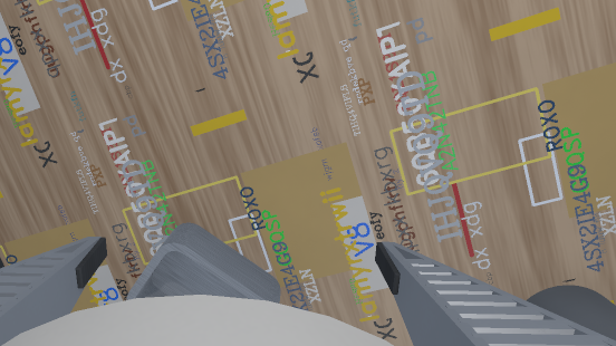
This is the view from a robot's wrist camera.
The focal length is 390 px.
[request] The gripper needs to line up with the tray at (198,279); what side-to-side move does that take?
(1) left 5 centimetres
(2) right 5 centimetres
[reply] (1) left 5 centimetres
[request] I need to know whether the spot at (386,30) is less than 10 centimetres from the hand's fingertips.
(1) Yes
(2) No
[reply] (2) No
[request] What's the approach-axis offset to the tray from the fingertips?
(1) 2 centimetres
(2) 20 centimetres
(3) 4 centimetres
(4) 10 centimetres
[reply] (2) 20 centimetres
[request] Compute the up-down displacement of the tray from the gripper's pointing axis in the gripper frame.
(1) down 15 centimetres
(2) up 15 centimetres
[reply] (1) down 15 centimetres
